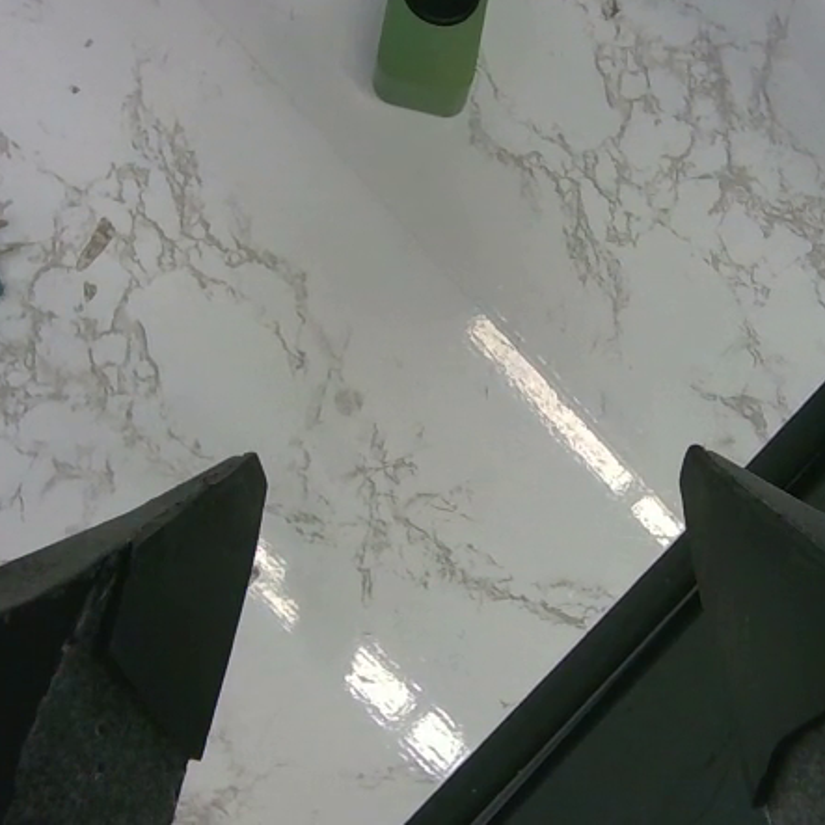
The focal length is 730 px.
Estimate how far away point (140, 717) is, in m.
0.096
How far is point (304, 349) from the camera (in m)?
0.347
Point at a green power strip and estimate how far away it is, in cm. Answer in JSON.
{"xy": [427, 53], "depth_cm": 33.3}
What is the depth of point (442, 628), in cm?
35.6
